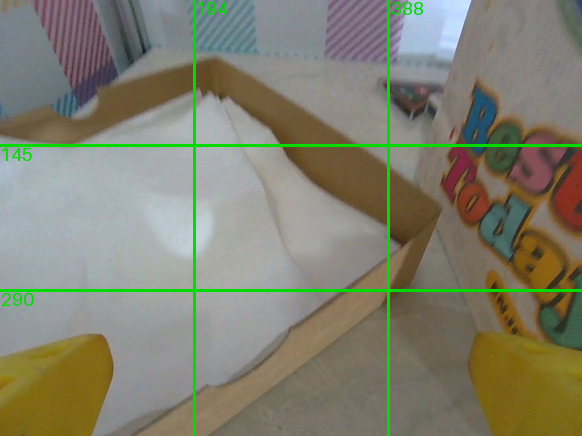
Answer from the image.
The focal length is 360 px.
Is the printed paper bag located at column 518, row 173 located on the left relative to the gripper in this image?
no
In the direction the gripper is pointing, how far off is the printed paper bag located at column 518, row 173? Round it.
6 centimetres
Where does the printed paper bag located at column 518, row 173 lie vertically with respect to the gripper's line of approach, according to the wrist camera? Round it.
3 centimetres up
